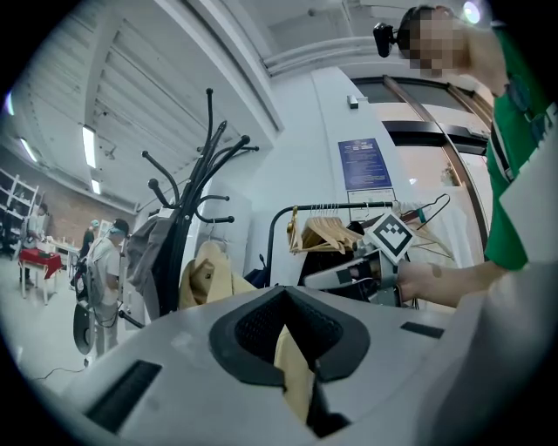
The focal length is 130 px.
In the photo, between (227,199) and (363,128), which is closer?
(227,199)

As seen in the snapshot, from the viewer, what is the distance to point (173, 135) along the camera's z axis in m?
1.284

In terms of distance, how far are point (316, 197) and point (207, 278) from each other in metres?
0.776

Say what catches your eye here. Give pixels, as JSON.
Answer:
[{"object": "tan cloth", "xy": [295, 375]}]

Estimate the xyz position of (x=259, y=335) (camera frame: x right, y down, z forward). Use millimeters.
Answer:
(-14, 74, 69)

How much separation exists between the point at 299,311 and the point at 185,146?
2.311 metres

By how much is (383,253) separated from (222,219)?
384 millimetres

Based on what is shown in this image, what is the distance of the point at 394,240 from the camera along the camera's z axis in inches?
6.25

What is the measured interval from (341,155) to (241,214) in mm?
841

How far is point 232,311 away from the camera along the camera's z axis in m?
0.065

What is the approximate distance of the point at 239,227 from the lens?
0.826 meters

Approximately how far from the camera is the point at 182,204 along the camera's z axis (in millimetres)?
302

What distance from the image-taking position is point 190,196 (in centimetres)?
31.6

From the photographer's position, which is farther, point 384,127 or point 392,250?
point 384,127

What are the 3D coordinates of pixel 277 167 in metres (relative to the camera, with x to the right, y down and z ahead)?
(-0.025, -0.486, 1.117)

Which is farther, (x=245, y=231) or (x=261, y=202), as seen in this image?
(x=261, y=202)

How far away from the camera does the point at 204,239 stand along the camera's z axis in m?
0.597

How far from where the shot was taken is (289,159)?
42.80 inches
